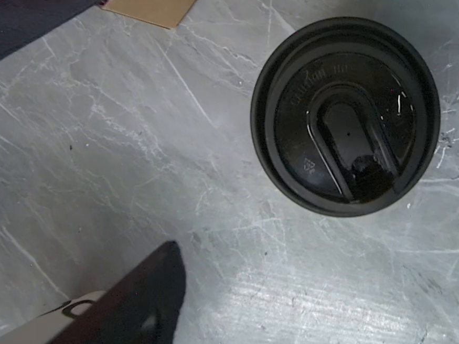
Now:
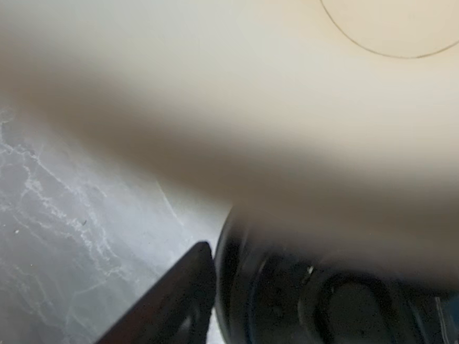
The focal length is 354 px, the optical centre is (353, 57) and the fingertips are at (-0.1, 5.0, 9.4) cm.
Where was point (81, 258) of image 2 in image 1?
[139, 160]
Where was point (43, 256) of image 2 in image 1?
[109, 161]
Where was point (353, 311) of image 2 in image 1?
[345, 133]
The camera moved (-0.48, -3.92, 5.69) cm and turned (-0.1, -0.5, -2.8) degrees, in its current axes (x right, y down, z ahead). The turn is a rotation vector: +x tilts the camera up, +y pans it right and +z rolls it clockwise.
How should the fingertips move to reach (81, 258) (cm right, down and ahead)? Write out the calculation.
Same point in image 1: (139, 160)
Lens distortion: small
Corrected for the turn = (139, 160) rotated by (0.1, 0.5, 2.8) degrees = (139, 148)
Parallax in y = 148 - 258 = -110 px
Pixels from centre = 148 - 57 = 91 px
Depth = (focal length * move down - pixels from centre * move ahead) / parallax = (354 * (-3.92) - 91 * 5.69) / (-110) = (-1387.68 - 517.79) / (-110) = -1905.47 / (-110) = 17.3 cm
Right of the camera ≈ -13.3 cm
Down from the camera ≈ 9.2 cm
From the fingertips = (right, down, depth) - fingertips = (-13.3, 9.2, 17.3) - (-0.1, 5.0, 9.4) = (-13.2, 4.2, 7.9) cm
Between the fingers? no
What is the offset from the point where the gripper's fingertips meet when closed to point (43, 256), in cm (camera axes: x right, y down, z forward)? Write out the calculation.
Same point in image 1: (109, 161)
Lens distortion: small
Corrected for the turn = (109, 161) rotated by (0.1, 0.5, 2.8) degrees = (109, 148)
Parallax in y = 148 - 256 = -108 px
Pixels from centre = 148 - 57 = 91 px
Depth = (focal length * move down - pixels from centre * move ahead) / parallax = (354 * (-3.92) - 91 * 5.69) / (-108) = (-1387.68 - 517.79) / (-108) = -1905.47 / (-108) = 17.6 cm
Right of the camera ≈ -15.4 cm
Down from the camera ≈ 9.3 cm
From the fingertips = (right, down, depth) - fingertips = (-15.4, 9.3, 17.6) - (-0.1, 5.0, 9.4) = (-15.3, 4.3, 8.2) cm
Between the fingers? no
